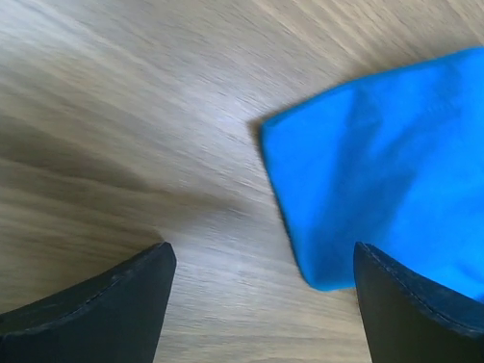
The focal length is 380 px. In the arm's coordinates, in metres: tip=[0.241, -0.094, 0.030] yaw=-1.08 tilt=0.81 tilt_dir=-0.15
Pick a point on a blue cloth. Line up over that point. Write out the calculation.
Blue cloth: at (443, 161)
Where the gripper would land: (237, 234)
Offset right in the image ≈ 0.103 m
Offset up in the image ≈ 0.028 m
Image right, in the arm's axes = (cos(yaw), sin(yaw)) = (cos(-1.08), sin(-1.08)) = (0.471, -0.882)
Image up, in the arm's axes = (-sin(yaw), cos(yaw)) = (0.882, 0.471)
Move = offset right × image right + offset up × image up = 0.103 × (0.471, -0.882) + 0.028 × (0.882, 0.471) = (0.073, -0.078) m
New position = tip + move = (0.241, -0.094) + (0.073, -0.078) = (0.314, -0.172) m
Distance to move = √(0.073² + (-0.078)²) = 0.107 m
Lined up before the move (within 0.02 m)? 0.107 ≥ 0.02, so no
